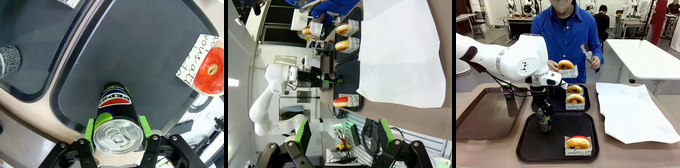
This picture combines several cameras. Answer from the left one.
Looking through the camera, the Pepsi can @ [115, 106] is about 5.4 in away.
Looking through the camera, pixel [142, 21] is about 7.3 in away.
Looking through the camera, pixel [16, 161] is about 12.0 in away.
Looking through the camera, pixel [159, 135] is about 4.0 in away.
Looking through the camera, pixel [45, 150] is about 11.0 in away.
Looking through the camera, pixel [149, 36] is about 7.7 in away.
